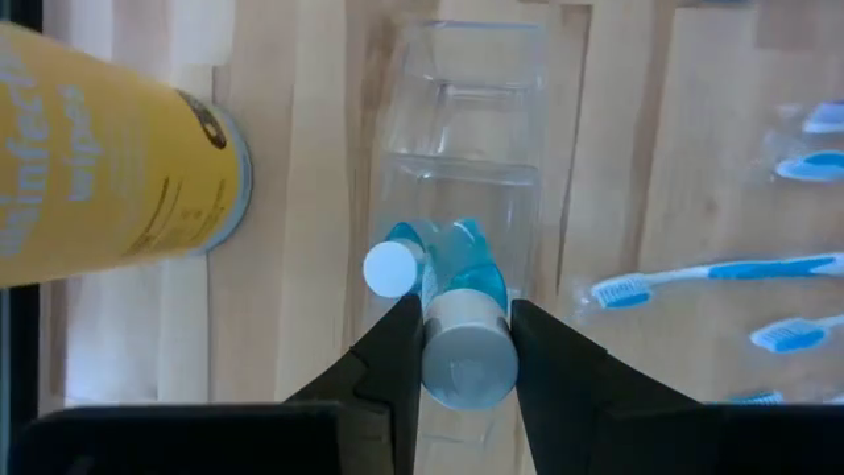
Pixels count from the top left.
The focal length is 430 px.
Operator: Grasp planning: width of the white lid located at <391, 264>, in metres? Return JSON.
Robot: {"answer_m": 0.025}
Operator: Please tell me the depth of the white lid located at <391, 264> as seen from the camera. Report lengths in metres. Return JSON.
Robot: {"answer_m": 0.186}
